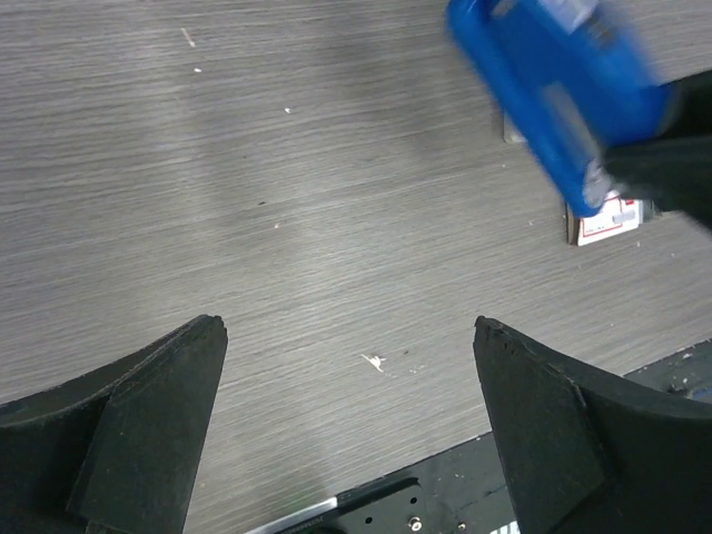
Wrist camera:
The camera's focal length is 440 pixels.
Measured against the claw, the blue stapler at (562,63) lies right.
